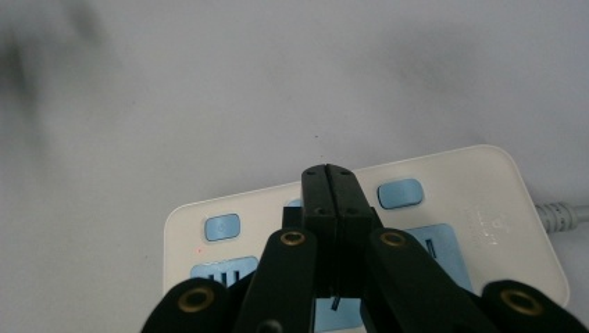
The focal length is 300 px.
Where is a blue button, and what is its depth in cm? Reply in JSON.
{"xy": [402, 192], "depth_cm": 13.1}
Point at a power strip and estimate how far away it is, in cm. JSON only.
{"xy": [450, 196], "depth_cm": 12.8}
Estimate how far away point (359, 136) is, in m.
0.176
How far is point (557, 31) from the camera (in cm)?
17.0
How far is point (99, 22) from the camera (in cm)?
27.0
